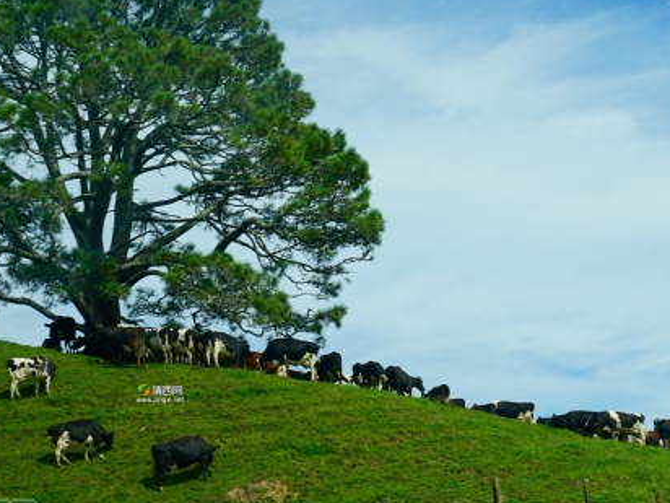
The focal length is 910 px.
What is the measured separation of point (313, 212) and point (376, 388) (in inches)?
305

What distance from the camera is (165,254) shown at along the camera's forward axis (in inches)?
1481

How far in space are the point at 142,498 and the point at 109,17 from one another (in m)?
23.6

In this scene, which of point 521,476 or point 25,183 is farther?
point 25,183

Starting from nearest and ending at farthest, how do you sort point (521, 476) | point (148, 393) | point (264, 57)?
point (521, 476)
point (148, 393)
point (264, 57)

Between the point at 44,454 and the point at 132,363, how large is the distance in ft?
26.7

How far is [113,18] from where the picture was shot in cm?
3964

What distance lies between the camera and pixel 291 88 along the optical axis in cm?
4501

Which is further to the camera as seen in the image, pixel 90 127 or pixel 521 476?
pixel 90 127

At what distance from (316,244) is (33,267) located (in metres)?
11.3

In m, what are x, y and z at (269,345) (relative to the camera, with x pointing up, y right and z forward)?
(-3.69, -2.55, 36.03)

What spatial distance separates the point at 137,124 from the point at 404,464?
834 inches

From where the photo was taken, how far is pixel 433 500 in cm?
2190

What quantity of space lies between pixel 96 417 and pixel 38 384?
2855mm

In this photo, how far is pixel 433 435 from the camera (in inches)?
1056

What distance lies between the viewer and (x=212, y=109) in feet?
128

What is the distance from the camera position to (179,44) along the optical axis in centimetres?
3733

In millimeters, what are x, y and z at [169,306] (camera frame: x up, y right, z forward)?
(-2309, -6864, 38855)

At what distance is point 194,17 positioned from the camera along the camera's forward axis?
43.4 meters

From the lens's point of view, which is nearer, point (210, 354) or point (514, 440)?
point (514, 440)

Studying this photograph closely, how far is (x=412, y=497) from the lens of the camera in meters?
22.0

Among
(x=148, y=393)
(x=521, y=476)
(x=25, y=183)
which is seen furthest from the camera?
(x=25, y=183)

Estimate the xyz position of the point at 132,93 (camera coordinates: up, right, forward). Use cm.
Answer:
(638, -813, 3744)
